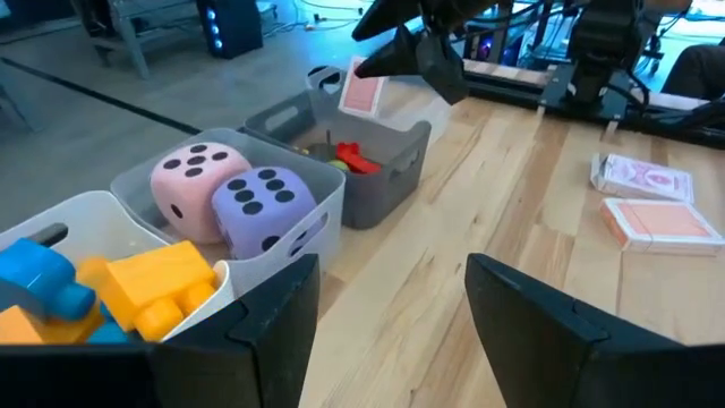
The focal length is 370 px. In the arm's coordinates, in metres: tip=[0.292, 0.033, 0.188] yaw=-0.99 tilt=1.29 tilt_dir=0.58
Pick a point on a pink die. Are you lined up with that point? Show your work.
Pink die: pixel (195, 180)
Spot straight below the gripper: below the picture
Error right in the picture ≈ -0.167 m
Error up in the picture ≈ 0.212 m
Picture right, in the arm's axes = (cos(yaw), sin(yaw)) = (cos(-0.99), sin(-0.99)) = (0.549, -0.836)
Picture up, in the arm's axes = (-sin(yaw), cos(yaw)) = (0.836, 0.549)
Move = error right · picture right + error up · picture up = -0.167 · (0.549, -0.836) + 0.212 · (0.836, 0.549) = (0.086, 0.256) m
Target = tip + move = (0.292, 0.033) + (0.086, 0.256) = (0.378, 0.289) m
Distance to move = √(0.086² + 0.256²) = 0.270 m
Lined up (within 0.02 m)? 0.270 ≥ 0.02, so no
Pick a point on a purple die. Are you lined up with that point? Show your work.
Purple die: pixel (263, 204)
Spot straight below the gripper: below the picture
Error right in the picture ≈ -0.096 m
Error up in the picture ≈ 0.173 m
Picture right, in the arm's axes = (cos(yaw), sin(yaw)) = (cos(-0.99), sin(-0.99)) = (0.549, -0.836)
Picture up, in the arm's axes = (-sin(yaw), cos(yaw)) = (0.836, 0.549)
Move = error right · picture right + error up · picture up = -0.096 · (0.549, -0.836) + 0.173 · (0.836, 0.549) = (0.092, 0.175) m
Target = tip + move = (0.292, 0.033) + (0.092, 0.175) = (0.384, 0.208) m
Distance to move = √(0.092² + 0.175²) = 0.198 m
Lined up (within 0.02 m)? 0.198 ≥ 0.02, so no
